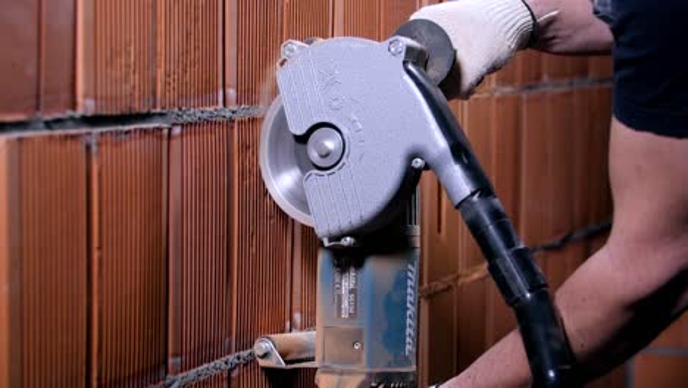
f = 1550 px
**Question:** depth from camera for the aluminum tool housing
(in m) Just the number.
**Answer:** 1.45

**Question:** distance from camera to the red clay brick located at (200,244), in m? Just the number.
**Answer:** 1.51

**Question:** Compute the norm of the vector from the cutting disc located at (284,165) to the red clay brick located at (200,244). (in m) Just the number.
**Answer:** 0.12

**Question:** How much distance separates the camera from the cutting disc, in m? Just the number.
**Answer:** 1.56

**Question:** what is distance of the spot at pixel (119,278) to the camera
(in m) Just the number.
**Answer:** 1.41

**Question:** Under 3m from the camera, the spot at pixel (353,81)?
**Answer:** yes

